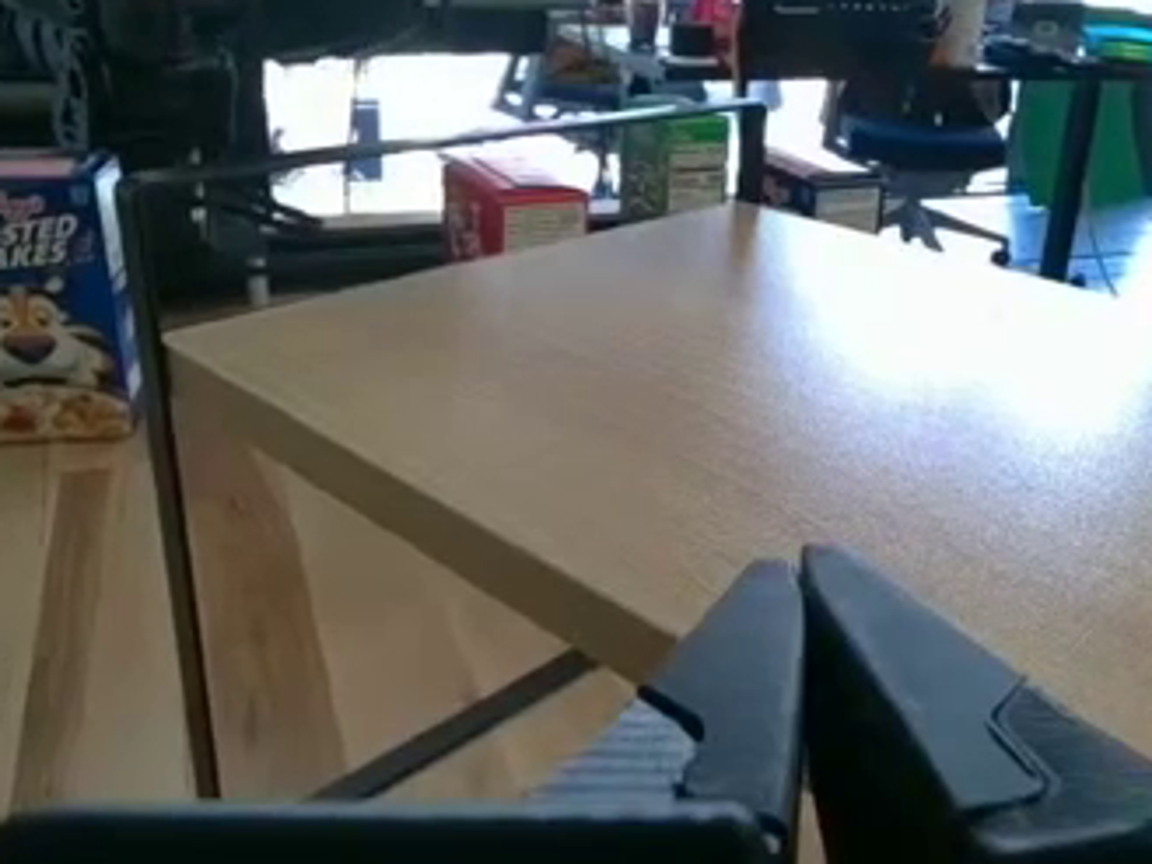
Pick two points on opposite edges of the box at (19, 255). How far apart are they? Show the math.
Real size ≈ 12.4 cm
Endpoints: (6, 156), (44, 437)
Size in the image = sqrt((44 - 6)^2 + (437 - 156)^2) = 284 px
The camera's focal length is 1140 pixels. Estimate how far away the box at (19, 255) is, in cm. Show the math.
Distance = focal length * real size / size in the image = 1140 * 12.4 / 284 = 49.8 cm
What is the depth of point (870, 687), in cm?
7.5
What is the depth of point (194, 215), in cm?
69.2
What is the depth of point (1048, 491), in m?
0.197
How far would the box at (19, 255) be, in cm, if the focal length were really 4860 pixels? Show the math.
Distance = focal length * real size / size in the image = 4860 * 12.4 / 284 = 212.2 cm
